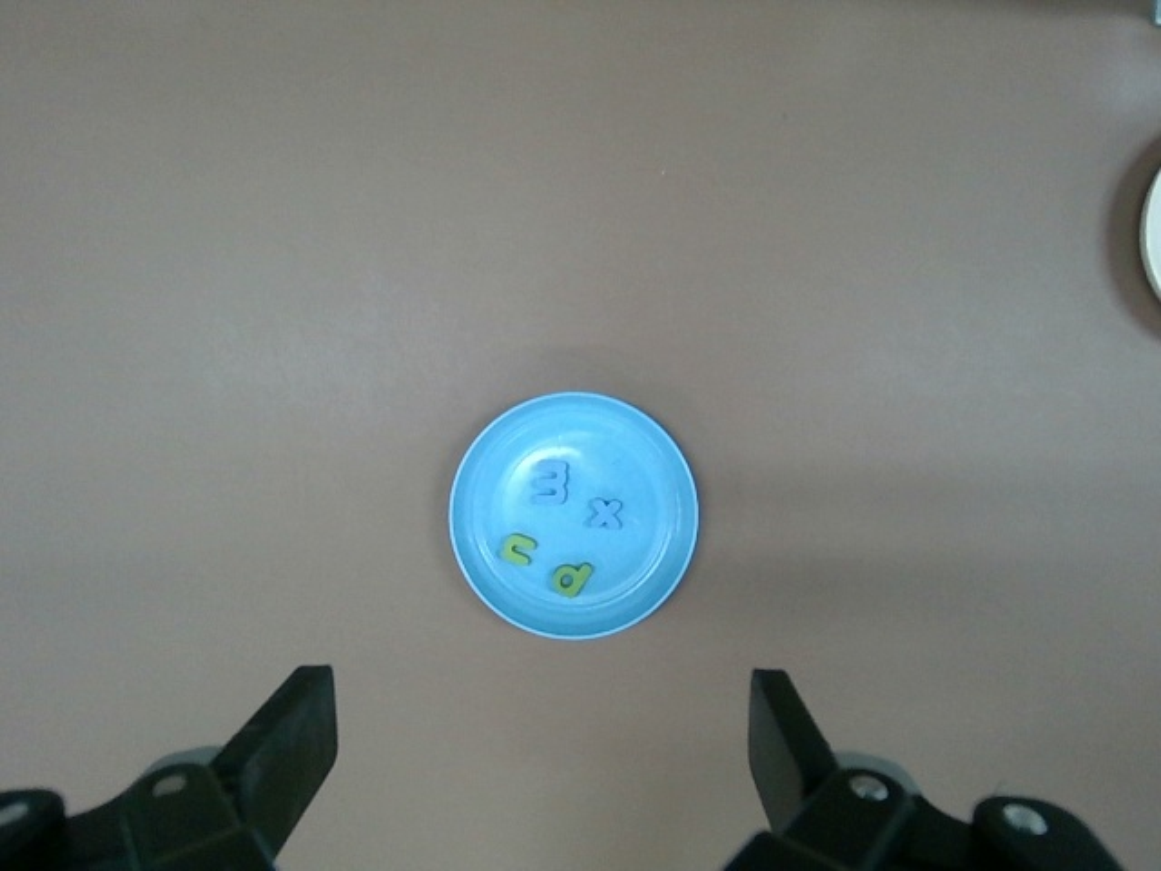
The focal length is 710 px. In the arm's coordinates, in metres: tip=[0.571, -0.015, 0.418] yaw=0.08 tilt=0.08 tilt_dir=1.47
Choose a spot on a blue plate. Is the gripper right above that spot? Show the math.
Blue plate: at (574, 498)
Where the gripper would land: (568, 514)
Offset right in the image: about 0.006 m
Offset up in the image: about 0.014 m
Image right, in the arm's axes = (cos(yaw), sin(yaw)) = (cos(0.08), sin(0.08)) = (0.997, 0.080)
Image up, in the arm's axes = (-sin(yaw), cos(yaw)) = (-0.080, 0.997)
Move = offset right * image right + offset up * image up = 0.006 * (0.997, 0.080) + 0.014 * (-0.080, 0.997) = (0.005, 0.014) m
Goal = tip + move = (0.571, -0.015) + (0.005, 0.014) = (0.576, -0.001) m
Length of the move = sqrt(0.005^2 + 0.014^2) = 0.015 m
Lined up (within 0.02 m)? 0.015 < 0.02, so yes
